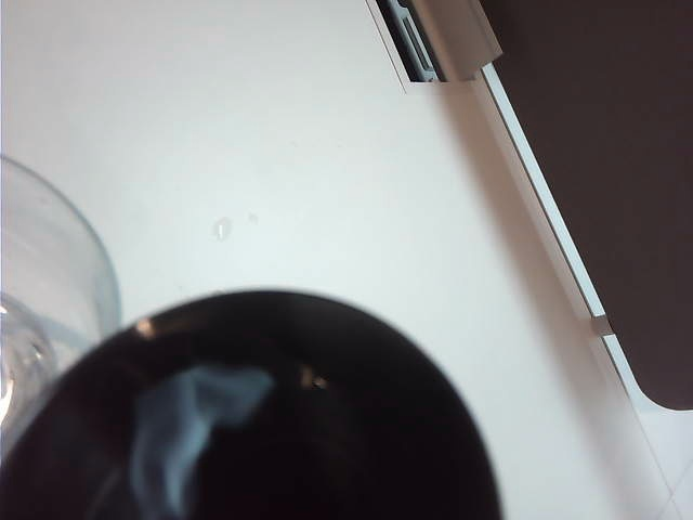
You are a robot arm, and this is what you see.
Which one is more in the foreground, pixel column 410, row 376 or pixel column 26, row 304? pixel column 26, row 304
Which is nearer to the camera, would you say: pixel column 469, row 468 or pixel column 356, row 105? pixel column 469, row 468
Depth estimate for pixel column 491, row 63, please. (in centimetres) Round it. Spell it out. sixty centimetres
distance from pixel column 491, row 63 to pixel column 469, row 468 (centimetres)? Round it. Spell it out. forty-six centimetres
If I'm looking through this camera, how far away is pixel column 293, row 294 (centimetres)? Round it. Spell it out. thirty-five centimetres
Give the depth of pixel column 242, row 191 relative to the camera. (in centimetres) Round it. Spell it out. thirty-five centimetres
